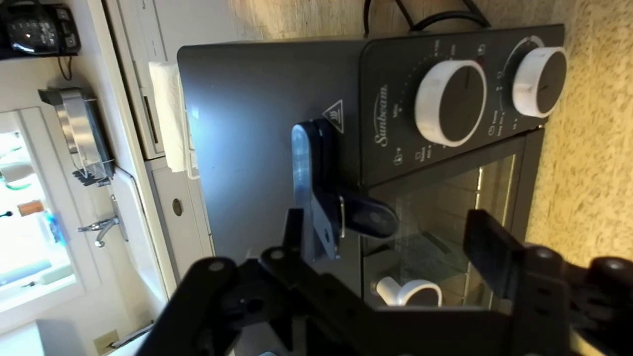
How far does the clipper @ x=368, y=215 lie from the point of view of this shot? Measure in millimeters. The depth is 166 mm.
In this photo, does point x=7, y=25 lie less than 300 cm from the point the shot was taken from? Yes
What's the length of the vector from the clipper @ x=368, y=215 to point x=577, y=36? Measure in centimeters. 21.5 cm or so.
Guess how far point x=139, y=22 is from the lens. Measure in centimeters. It's roughly 117.5 cm from the lens.
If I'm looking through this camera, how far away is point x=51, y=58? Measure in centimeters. 147.4 cm or so.
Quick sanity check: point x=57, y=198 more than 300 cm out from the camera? No
